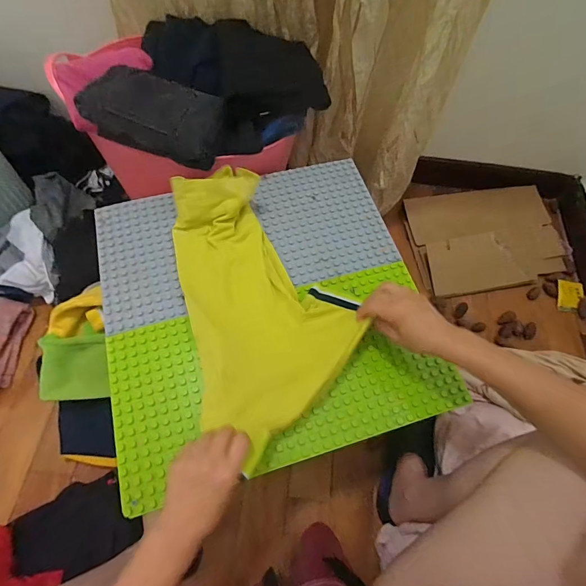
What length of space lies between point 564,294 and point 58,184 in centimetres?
134.3

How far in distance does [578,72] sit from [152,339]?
847 millimetres

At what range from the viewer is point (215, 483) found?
1.255 ft

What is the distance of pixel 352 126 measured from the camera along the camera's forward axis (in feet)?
2.60

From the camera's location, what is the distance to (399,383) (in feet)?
1.78

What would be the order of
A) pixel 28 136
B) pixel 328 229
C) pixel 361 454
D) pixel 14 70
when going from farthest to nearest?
pixel 14 70
pixel 28 136
pixel 361 454
pixel 328 229

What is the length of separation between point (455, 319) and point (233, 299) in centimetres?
63.2

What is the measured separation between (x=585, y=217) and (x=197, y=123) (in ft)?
3.45

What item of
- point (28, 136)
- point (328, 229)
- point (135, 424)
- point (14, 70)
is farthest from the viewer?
point (14, 70)

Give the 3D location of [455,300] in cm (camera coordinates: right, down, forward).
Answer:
(44.4, 2.1, 97.8)

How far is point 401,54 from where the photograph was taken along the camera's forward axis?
74.3 centimetres

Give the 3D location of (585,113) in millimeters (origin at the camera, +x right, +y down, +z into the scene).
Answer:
(498, -306, 609)

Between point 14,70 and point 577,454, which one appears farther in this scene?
point 14,70

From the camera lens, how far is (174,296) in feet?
1.93

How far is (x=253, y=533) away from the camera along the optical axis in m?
0.72

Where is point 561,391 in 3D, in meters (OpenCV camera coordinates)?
(0.280, 0.102, 0.373)

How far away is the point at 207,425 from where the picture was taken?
46.2 centimetres

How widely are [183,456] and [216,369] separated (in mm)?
137

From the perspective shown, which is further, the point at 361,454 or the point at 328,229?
the point at 361,454

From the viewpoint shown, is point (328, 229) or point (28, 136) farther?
point (28, 136)

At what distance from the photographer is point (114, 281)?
0.60 m

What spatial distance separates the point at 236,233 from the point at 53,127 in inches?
30.57

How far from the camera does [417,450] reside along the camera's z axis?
0.78 meters
